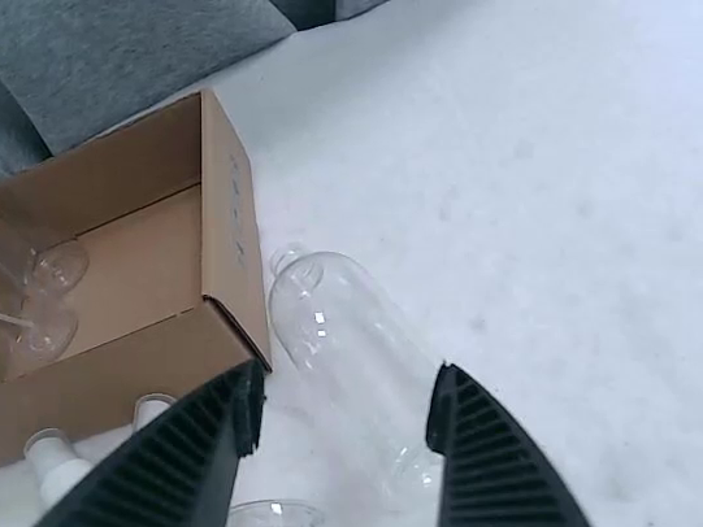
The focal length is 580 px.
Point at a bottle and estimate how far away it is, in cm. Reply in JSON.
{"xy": [348, 343], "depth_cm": 24.3}
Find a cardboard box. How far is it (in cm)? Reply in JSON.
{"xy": [155, 195], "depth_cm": 35.3}
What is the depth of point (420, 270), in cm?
25.5
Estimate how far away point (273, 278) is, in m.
0.284
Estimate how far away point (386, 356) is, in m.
0.234
